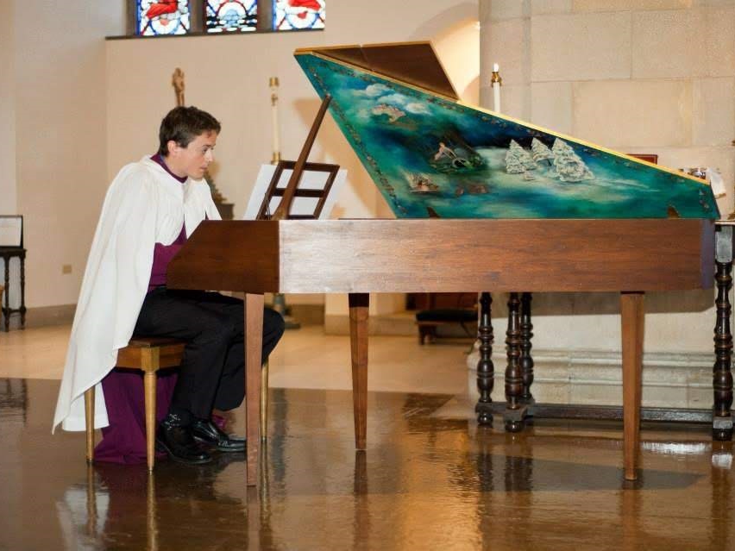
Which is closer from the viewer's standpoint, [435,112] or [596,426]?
[435,112]

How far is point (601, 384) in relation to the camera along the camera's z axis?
5.57m

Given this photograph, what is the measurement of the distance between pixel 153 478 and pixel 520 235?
1.60 meters

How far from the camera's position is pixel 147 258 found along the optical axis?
441cm

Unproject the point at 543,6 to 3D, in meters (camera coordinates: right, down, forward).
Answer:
(0.87, -1.34, 5.69)

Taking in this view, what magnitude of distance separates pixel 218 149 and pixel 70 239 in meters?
1.87

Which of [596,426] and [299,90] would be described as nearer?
[596,426]

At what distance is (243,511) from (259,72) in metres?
8.86

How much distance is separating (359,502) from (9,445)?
1857 mm

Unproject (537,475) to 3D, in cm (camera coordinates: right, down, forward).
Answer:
(63, 74, 424)

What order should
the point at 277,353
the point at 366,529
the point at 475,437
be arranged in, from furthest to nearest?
the point at 277,353
the point at 475,437
the point at 366,529

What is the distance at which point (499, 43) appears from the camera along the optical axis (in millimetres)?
5817

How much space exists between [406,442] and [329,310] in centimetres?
577

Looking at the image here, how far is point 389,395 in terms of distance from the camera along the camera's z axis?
6.50 meters

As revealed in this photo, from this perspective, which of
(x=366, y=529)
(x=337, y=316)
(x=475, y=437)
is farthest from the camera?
(x=337, y=316)

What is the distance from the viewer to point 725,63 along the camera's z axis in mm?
5511

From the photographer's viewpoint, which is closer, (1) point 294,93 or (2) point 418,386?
(2) point 418,386

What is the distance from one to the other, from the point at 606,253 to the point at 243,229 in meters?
1.23

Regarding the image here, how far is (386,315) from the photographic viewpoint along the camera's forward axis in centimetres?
1093

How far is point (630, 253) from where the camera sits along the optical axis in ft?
12.8

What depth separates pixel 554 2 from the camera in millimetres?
5673

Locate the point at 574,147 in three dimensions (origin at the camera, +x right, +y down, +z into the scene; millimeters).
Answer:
(733, -454, 4038)

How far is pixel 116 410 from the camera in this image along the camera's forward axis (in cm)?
457
